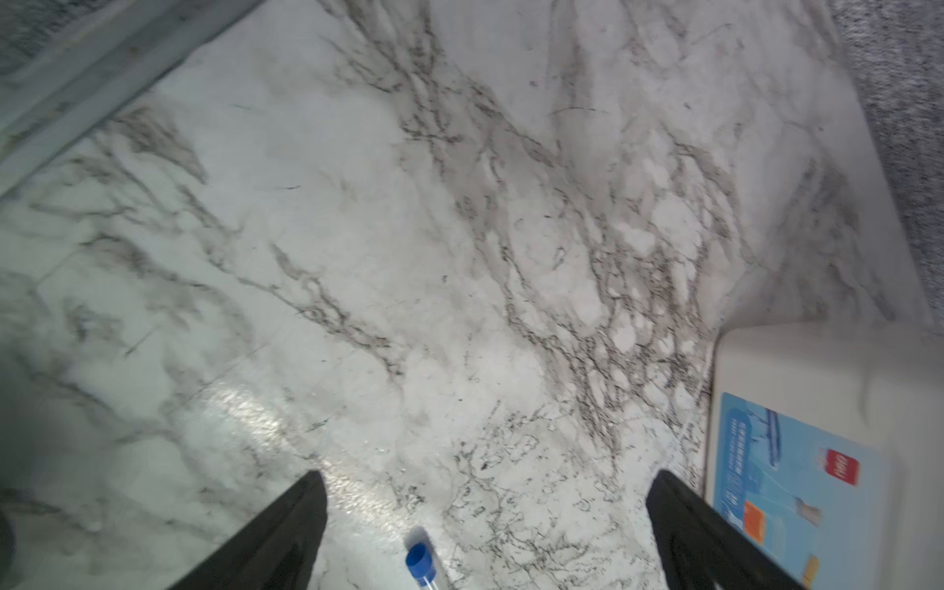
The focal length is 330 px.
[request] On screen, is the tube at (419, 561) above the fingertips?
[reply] no
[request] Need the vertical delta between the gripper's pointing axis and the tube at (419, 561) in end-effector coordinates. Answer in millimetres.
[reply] down by 147
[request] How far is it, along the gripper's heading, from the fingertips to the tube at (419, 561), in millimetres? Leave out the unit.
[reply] 59
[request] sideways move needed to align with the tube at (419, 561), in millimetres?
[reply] left by 42
